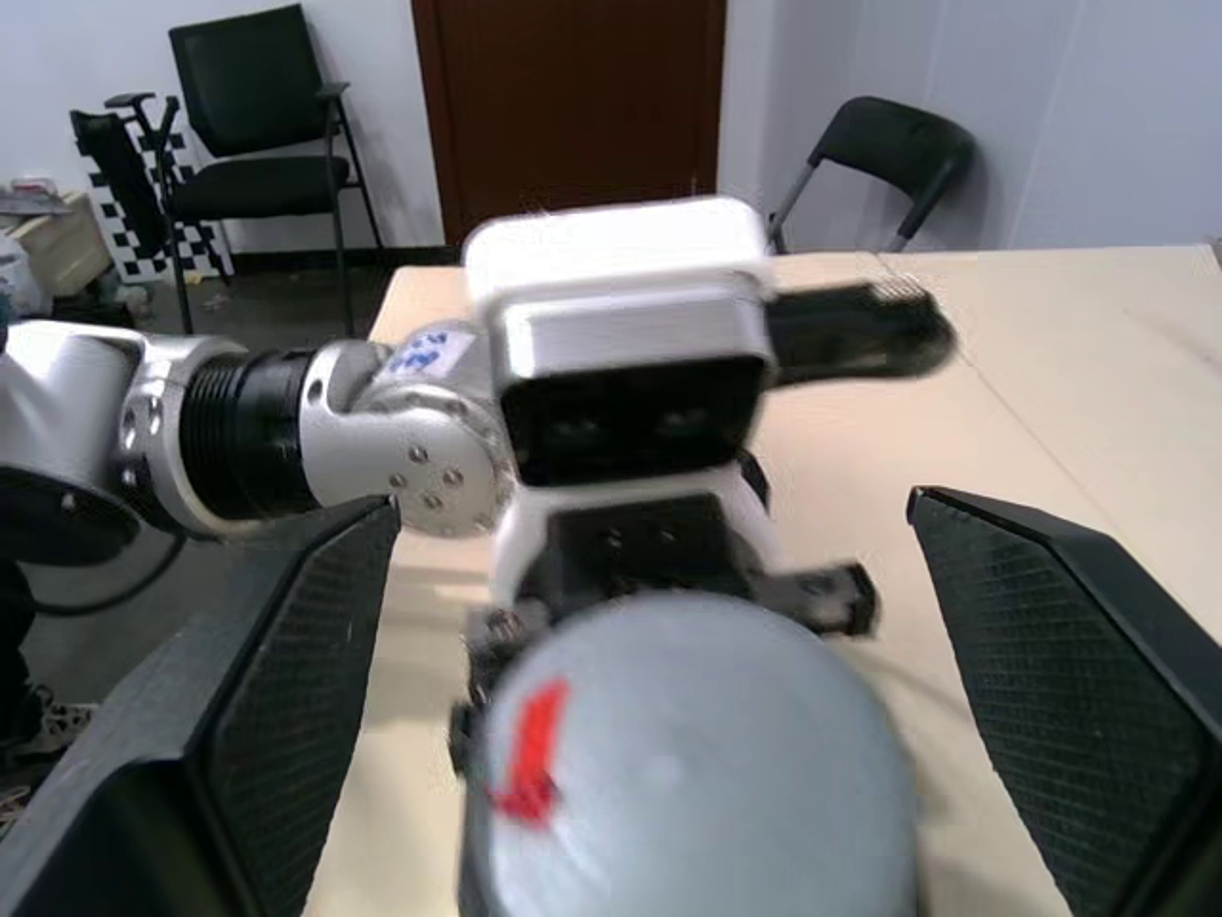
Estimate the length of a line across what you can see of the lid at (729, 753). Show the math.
Real size ~ 5.0 cm
Edge pixels: (472, 753), (907, 753)
Size in pixels = 907 - 472 = 435 px
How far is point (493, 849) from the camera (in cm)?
7.4
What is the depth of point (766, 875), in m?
0.07
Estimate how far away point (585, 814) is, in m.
0.07
